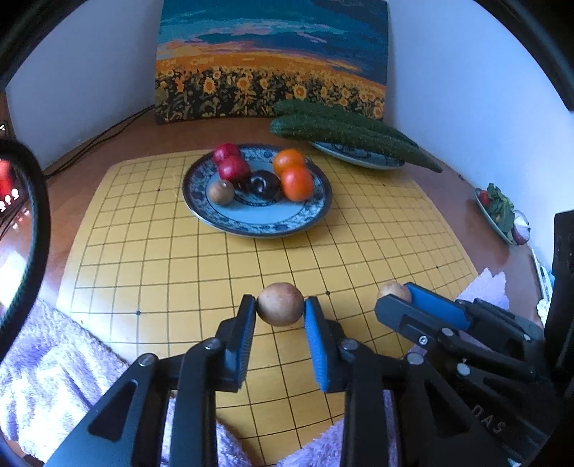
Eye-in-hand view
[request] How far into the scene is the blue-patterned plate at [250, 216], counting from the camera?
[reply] 19.2 centimeters from the camera.
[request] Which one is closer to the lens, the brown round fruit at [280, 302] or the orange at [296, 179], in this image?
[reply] That would be the brown round fruit.
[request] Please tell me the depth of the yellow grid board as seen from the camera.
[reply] Somewhere near 14.5 centimeters.
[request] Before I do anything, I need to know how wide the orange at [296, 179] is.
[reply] 2.9 centimeters wide.
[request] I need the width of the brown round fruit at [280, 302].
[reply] The brown round fruit at [280, 302]: about 2.5 centimeters.
